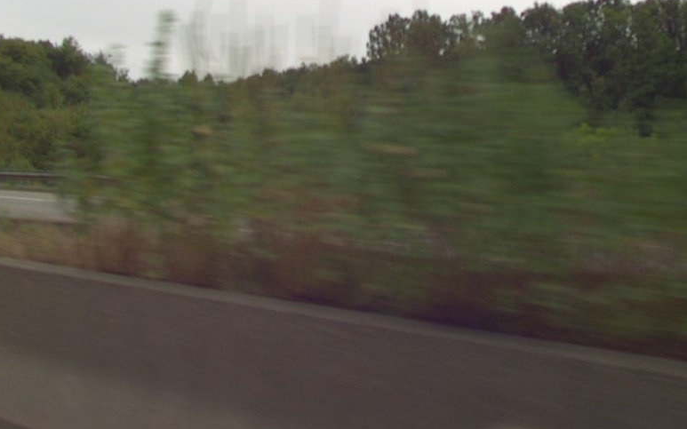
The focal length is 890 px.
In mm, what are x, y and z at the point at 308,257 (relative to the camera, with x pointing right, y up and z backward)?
(-540, -609, -13499)

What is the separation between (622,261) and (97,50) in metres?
2.77

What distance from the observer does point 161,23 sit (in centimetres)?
419

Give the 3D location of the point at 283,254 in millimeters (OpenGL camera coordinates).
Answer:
(-941, -590, -13839)

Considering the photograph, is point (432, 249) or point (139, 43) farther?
point (432, 249)

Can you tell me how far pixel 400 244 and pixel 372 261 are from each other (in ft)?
10.3

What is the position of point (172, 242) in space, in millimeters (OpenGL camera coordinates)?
(-3000, -451, -15502)

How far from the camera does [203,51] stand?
411 centimetres

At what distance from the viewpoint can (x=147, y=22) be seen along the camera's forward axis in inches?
165

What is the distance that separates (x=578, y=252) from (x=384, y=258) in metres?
10.7

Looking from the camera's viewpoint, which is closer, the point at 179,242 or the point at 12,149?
the point at 179,242

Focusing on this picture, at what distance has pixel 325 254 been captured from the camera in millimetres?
13990

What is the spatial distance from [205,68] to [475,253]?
35.7 feet

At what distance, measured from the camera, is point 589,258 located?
2.76 metres

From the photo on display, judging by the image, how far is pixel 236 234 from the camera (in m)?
17.6

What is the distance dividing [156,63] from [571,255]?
2.44 meters

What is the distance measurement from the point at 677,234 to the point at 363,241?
46.1 feet

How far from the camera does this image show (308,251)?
46.8ft

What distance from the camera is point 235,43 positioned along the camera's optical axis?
13.6 feet

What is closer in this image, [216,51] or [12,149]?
[216,51]

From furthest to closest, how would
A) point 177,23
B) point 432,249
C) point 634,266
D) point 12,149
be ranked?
point 12,149 > point 432,249 > point 177,23 > point 634,266

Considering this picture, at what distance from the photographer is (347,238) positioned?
1712cm

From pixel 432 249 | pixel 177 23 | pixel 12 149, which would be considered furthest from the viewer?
pixel 12 149
